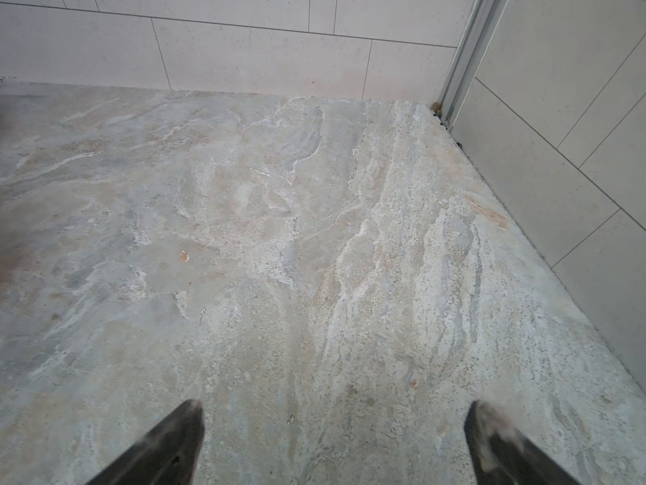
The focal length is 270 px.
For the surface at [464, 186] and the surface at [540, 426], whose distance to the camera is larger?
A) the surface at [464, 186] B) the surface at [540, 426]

A)

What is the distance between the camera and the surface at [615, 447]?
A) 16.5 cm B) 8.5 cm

A)

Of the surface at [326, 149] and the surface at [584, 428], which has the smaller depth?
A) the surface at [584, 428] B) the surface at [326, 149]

A)

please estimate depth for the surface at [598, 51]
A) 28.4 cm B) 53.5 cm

A)

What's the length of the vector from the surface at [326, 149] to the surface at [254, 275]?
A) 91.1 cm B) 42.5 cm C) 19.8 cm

C)

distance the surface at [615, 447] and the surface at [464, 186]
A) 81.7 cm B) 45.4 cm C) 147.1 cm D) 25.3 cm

D)

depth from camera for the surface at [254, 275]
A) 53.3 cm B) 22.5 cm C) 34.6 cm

B)

